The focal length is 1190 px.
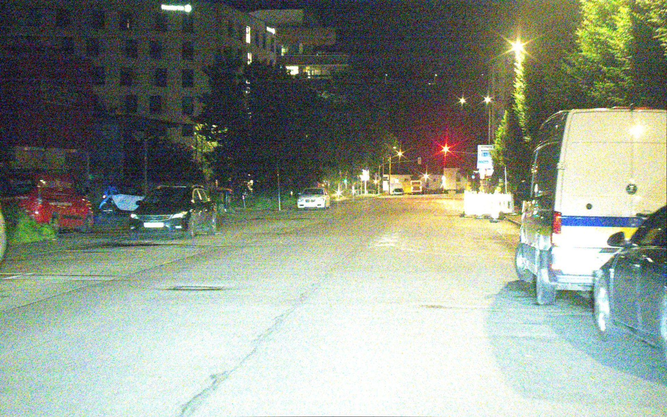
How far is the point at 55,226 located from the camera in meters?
32.4

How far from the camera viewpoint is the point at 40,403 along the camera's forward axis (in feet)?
27.3

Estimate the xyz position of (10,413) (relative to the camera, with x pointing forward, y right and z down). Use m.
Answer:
(7.92, -2.14, 1.38)

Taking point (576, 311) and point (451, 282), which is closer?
point (576, 311)

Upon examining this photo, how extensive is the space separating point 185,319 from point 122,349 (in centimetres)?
253

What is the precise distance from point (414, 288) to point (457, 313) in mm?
3370

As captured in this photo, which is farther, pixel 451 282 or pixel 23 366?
pixel 451 282

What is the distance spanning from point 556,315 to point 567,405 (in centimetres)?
614

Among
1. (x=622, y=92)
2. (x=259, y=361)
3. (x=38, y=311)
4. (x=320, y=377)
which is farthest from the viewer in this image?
(x=622, y=92)

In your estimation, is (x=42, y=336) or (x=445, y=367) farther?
(x=42, y=336)

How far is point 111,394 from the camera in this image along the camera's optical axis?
8.61m

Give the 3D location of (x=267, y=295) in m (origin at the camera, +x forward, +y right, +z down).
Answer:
(16.54, -0.88, 1.25)

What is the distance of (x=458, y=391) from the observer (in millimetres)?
9063

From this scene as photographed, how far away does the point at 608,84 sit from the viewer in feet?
102

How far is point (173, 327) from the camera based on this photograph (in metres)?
12.7

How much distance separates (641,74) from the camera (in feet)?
90.2

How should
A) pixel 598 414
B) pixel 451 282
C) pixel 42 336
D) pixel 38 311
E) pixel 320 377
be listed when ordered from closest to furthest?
pixel 598 414 → pixel 320 377 → pixel 42 336 → pixel 38 311 → pixel 451 282

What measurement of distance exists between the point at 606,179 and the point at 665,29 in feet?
44.3

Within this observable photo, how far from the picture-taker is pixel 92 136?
54.8 metres

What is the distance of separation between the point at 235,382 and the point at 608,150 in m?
6.92

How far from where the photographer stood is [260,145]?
255ft

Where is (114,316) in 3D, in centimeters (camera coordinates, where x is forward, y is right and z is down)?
(1370, -250, 128)

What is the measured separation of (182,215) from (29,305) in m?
18.2
